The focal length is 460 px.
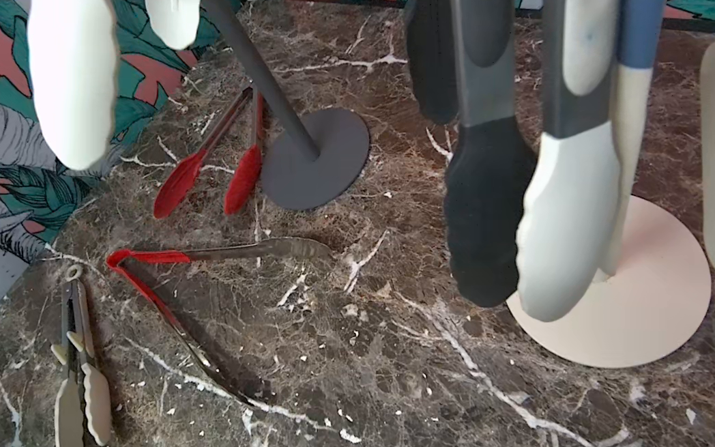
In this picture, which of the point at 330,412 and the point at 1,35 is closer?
the point at 330,412

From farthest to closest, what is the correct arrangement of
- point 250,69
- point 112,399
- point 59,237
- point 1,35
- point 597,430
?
point 59,237, point 1,35, point 112,399, point 250,69, point 597,430

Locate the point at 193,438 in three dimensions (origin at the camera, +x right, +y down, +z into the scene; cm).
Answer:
(-15.3, 18.6, 41.6)

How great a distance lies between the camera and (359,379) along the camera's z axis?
391 mm

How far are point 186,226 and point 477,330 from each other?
373mm

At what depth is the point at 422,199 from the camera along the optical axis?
1.515ft

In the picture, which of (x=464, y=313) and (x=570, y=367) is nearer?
(x=570, y=367)

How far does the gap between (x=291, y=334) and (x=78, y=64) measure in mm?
302

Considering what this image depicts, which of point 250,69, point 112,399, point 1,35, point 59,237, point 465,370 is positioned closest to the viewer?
point 465,370

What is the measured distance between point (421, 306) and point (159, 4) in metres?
0.294

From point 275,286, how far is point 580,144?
1.239ft

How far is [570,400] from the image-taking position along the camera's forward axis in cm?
33.3

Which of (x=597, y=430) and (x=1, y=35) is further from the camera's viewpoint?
(x=1, y=35)

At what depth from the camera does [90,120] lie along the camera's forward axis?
19.9 cm

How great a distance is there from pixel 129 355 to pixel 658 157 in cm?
54.7

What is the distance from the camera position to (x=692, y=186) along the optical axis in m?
0.379

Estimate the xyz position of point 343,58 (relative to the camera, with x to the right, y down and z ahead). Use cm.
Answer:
(-2.1, -20.7, 62.0)

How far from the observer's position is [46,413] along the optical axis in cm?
49.3

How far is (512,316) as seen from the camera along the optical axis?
37.5cm

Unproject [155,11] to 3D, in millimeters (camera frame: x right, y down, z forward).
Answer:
(-130, -126, 286)

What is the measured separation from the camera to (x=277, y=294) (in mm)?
465

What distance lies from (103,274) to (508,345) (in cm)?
49.4

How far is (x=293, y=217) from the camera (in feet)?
1.669
